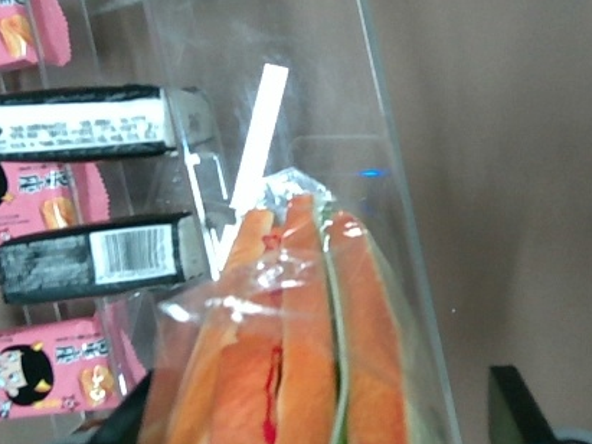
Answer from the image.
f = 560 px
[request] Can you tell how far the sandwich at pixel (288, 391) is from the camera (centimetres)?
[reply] about 11.5 centimetres
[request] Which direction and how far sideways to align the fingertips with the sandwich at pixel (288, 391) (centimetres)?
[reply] left 0.8 centimetres
